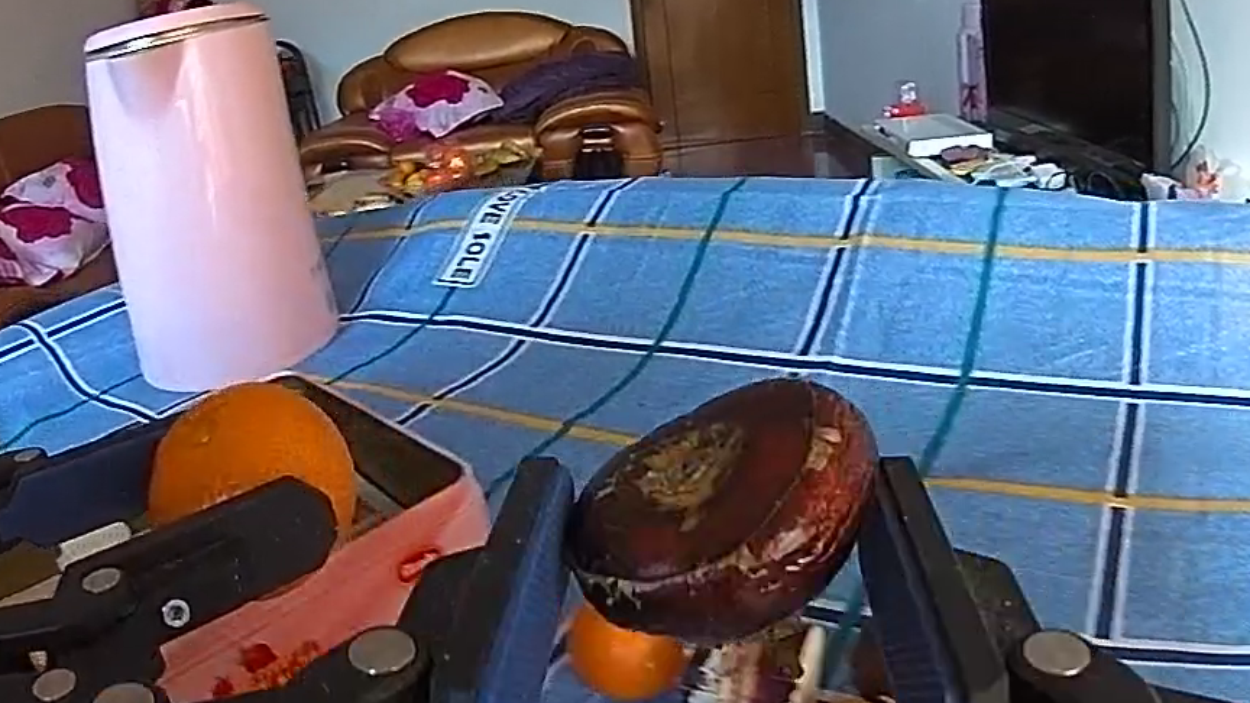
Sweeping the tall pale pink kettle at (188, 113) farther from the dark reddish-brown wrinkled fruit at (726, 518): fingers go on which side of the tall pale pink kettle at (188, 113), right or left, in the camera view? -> Right
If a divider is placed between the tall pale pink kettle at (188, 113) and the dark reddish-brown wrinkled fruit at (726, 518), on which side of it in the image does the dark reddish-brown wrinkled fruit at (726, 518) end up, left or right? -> Right
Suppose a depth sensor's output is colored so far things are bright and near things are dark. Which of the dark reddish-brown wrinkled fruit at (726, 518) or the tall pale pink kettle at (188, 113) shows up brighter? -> The tall pale pink kettle
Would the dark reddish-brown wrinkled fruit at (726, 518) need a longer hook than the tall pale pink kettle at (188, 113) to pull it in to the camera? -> No
